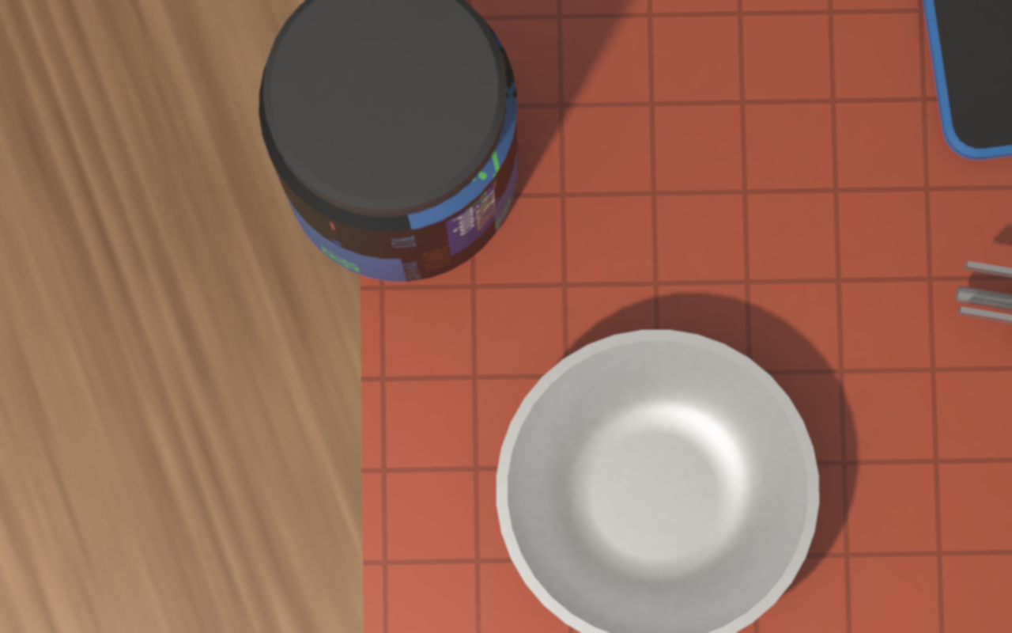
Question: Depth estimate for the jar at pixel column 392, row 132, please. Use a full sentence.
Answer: The distance from the camera to the jar at pixel column 392, row 132 is 0.78 m.

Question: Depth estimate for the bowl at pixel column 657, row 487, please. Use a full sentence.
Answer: The bowl at pixel column 657, row 487 appears at a camera distance of 0.88 m.

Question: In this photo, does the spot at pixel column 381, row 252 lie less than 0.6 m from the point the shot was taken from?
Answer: No.

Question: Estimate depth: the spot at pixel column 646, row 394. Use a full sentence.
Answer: The distance from the camera to the spot at pixel column 646, row 394 is 0.88 m.

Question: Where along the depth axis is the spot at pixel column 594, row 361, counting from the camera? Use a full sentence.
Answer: Relative to the camera, the spot at pixel column 594, row 361 sits at a depth of 0.87 m.

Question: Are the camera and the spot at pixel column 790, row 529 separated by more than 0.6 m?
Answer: Yes.

